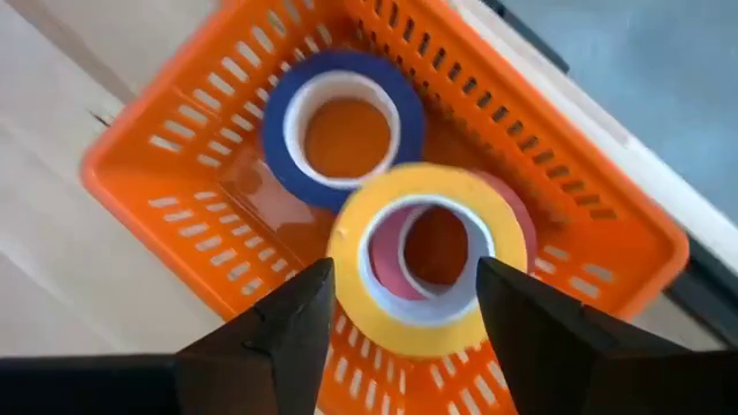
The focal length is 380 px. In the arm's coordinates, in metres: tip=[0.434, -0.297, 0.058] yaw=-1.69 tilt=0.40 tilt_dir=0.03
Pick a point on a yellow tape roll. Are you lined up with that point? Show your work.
Yellow tape roll: at (421, 329)
Where the gripper would land: (411, 262)
Gap right in the image ~ 0.002 m
Gap up in the image ~ -0.018 m
Image right, in the arm's axes = (cos(yaw), sin(yaw)) = (cos(-1.69), sin(-1.69)) = (-0.119, -0.993)
Image up, in the arm's axes = (-sin(yaw), cos(yaw)) = (0.993, -0.119)
Move = gap right * image right + gap up * image up = 0.002 * (-0.119, -0.993) + (-0.018) * (0.993, -0.119) = (-0.018, 0.000) m
Target = tip + move = (0.434, -0.297) + (-0.018, 0.000) = (0.416, -0.297) m
Distance to move = sqrt((-0.018)**2 + 0.000**2) = 0.018 m
Lined up (within 0.02 m)? 0.018 < 0.02, so yes
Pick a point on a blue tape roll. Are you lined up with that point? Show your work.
Blue tape roll: at (321, 195)
Where the gripper would land: (411, 262)
Gap right in the image ~ -0.034 m
Gap up in the image ~ 0.025 m
Image right, in the arm's axes = (cos(yaw), sin(yaw)) = (cos(-1.69), sin(-1.69)) = (-0.119, -0.993)
Image up, in the arm's axes = (-sin(yaw), cos(yaw)) = (0.993, -0.119)
Move = gap right * image right + gap up * image up = -0.034 * (-0.119, -0.993) + 0.025 * (0.993, -0.119) = (0.029, 0.031) m
Target = tip + move = (0.434, -0.297) + (0.029, 0.031) = (0.463, -0.266) m
Distance to move = sqrt(0.029**2 + 0.031**2) = 0.042 m
Lined up (within 0.02 m)? 0.042 >= 0.02, so no
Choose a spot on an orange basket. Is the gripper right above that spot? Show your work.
Orange basket: at (178, 174)
Where the gripper would land: (411, 262)
Gap right in the image ~ -0.090 m
Gap up in the image ~ 0.033 m
Image right, in the arm's axes = (cos(yaw), sin(yaw)) = (cos(-1.69), sin(-1.69)) = (-0.119, -0.993)
Image up, in the arm's axes = (-sin(yaw), cos(yaw)) = (0.993, -0.119)
Move = gap right * image right + gap up * image up = -0.090 * (-0.119, -0.993) + 0.033 * (0.993, -0.119) = (0.043, 0.085) m
Target = tip + move = (0.434, -0.297) + (0.043, 0.085) = (0.477, -0.212) m
Distance to move = sqrt(0.043**2 + 0.085**2) = 0.095 m
Lined up (within 0.02 m)? 0.095 >= 0.02, so no
